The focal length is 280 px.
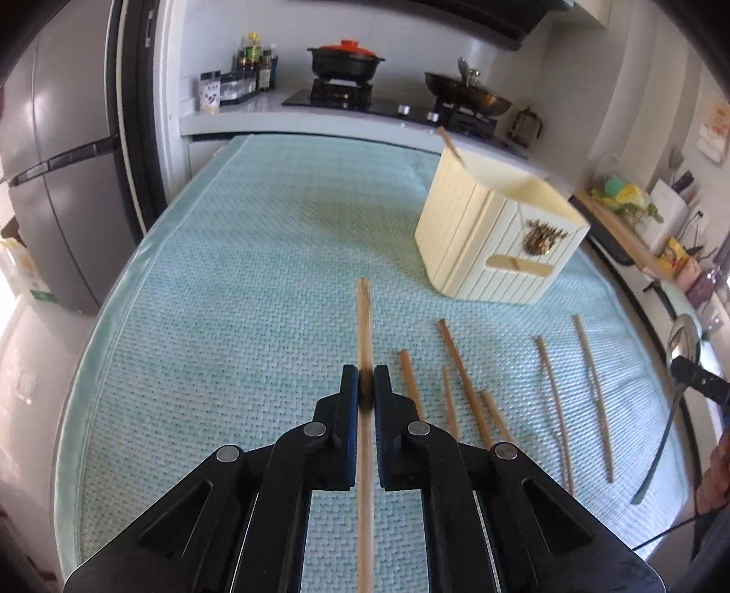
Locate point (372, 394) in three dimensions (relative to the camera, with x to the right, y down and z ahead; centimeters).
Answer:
(0.4, 4.1, 12.0)

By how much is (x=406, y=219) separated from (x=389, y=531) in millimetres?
359

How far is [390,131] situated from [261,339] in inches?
22.47

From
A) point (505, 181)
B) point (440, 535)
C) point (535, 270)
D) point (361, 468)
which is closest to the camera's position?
point (440, 535)

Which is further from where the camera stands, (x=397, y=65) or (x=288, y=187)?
(x=397, y=65)

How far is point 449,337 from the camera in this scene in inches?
9.62

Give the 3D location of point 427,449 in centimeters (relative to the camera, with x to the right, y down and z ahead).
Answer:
(1.8, 4.1, 7.0)

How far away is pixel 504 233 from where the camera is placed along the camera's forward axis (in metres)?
0.221

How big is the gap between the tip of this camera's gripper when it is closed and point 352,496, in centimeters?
9.1

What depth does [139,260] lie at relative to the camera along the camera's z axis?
0.240 m

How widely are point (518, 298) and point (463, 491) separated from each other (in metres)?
0.289

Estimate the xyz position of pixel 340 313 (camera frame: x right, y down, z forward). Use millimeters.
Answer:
(-20, 9, 248)

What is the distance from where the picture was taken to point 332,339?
228 mm

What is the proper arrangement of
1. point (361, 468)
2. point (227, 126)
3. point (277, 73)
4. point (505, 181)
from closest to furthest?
point (361, 468) → point (505, 181) → point (227, 126) → point (277, 73)

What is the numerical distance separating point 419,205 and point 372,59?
603 millimetres

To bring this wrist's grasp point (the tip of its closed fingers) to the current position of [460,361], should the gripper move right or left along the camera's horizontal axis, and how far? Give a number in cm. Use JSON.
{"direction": "right", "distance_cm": 8.4}

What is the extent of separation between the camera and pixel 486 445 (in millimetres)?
184

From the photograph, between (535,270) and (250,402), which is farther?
(535,270)

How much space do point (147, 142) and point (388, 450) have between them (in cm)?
74.9

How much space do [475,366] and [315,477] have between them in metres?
0.202

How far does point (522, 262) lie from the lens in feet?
0.814

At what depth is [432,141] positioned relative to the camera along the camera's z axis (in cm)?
58.7

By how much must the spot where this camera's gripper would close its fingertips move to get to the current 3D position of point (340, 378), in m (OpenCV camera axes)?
(-0.016, 0.023, 0.076)

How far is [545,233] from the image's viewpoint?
21.8 centimetres

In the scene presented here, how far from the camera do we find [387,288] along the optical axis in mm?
279

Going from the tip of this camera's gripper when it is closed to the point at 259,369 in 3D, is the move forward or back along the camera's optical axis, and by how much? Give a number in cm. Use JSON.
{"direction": "forward", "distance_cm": 6.7}

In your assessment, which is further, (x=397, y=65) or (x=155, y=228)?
(x=397, y=65)
